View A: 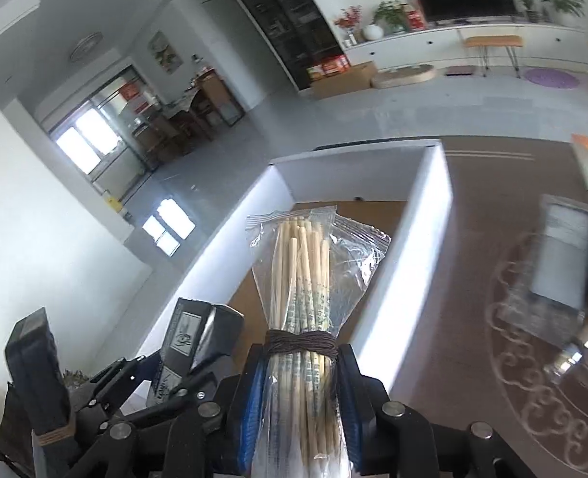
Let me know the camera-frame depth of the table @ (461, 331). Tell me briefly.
Approximately 0.26 m.
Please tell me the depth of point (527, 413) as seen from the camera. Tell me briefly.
Roughly 0.17 m from the viewpoint.
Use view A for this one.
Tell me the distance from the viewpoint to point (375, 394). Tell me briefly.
0.08 m from the camera.
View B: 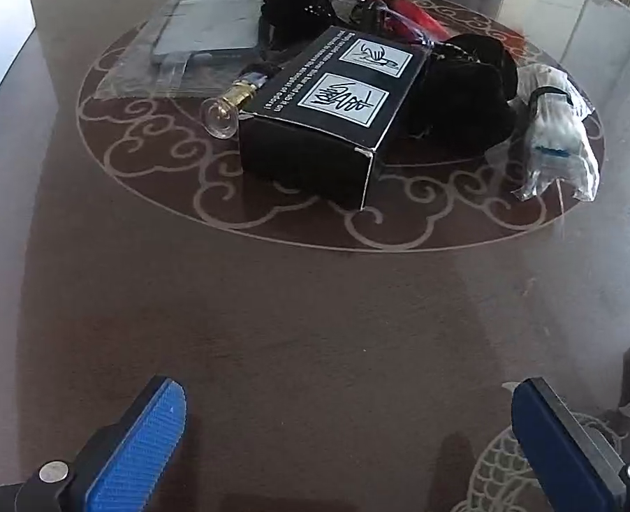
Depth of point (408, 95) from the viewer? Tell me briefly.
The depth is 0.19 m.
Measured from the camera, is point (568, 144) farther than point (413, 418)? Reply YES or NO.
YES.
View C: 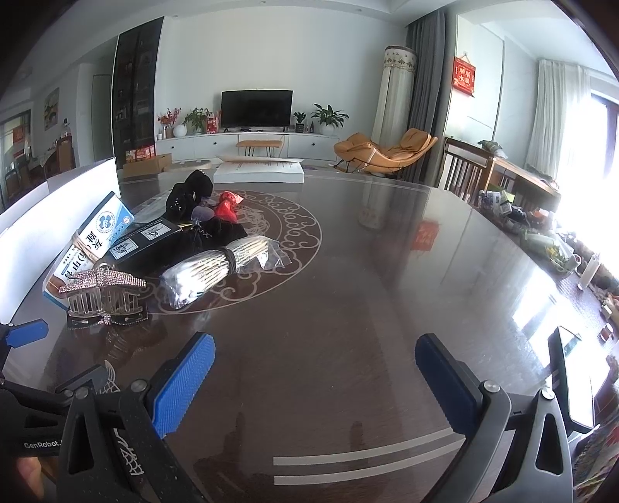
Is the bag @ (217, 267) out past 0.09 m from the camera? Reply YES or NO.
YES.
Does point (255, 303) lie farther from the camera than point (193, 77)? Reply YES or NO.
NO.
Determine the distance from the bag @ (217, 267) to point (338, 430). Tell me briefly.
It comes to 0.17 m.
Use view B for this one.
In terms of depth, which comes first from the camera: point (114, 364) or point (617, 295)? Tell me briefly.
That's point (114, 364).
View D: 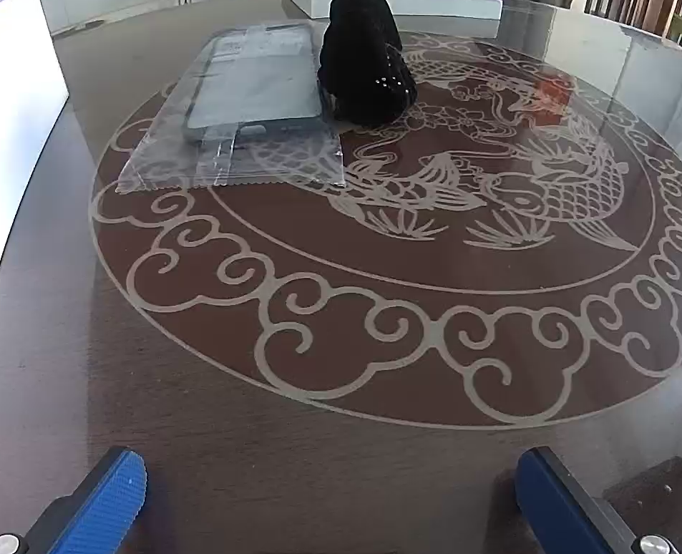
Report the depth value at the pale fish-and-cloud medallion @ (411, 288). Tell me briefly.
About 0.15 m from the camera.
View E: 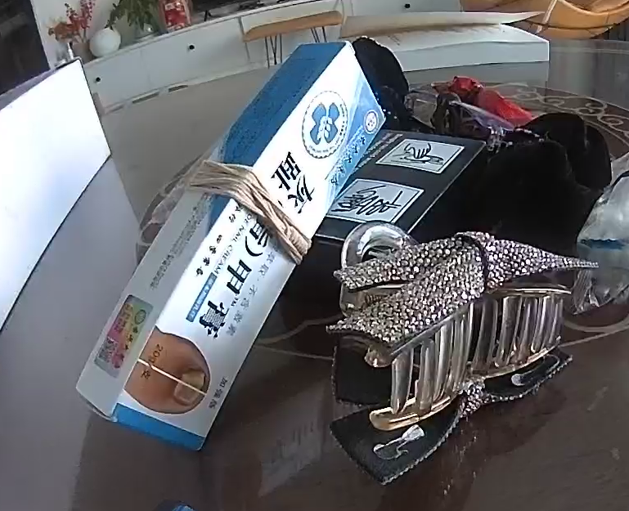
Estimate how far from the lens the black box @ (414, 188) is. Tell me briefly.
Approximately 0.20 m.
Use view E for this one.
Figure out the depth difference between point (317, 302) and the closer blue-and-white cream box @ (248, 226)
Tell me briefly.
The gap is 0.05 m.
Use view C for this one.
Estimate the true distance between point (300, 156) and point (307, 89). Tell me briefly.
Somewhere around 0.91 m.
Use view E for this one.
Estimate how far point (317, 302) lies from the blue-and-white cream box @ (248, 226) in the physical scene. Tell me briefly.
Around 0.06 m.
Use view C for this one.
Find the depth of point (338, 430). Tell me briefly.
About 0.13 m from the camera.
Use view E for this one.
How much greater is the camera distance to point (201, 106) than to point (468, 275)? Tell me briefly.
It's 0.40 m deeper.
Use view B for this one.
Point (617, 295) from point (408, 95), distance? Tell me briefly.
Around 0.14 m.
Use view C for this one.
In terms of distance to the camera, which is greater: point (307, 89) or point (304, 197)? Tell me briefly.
My answer is point (307, 89).
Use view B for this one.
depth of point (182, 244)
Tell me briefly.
Its depth is about 0.17 m.
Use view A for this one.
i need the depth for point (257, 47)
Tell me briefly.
Roughly 3.87 m from the viewpoint.
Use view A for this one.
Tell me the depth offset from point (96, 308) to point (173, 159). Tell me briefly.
2.93 m behind.
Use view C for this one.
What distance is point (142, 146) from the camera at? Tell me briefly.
Approximately 2.31 m.
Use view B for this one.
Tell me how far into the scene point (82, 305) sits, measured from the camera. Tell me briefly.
Point (82, 305) sits about 0.15 m away.
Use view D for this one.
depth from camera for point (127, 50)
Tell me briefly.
Roughly 0.33 m from the viewpoint.
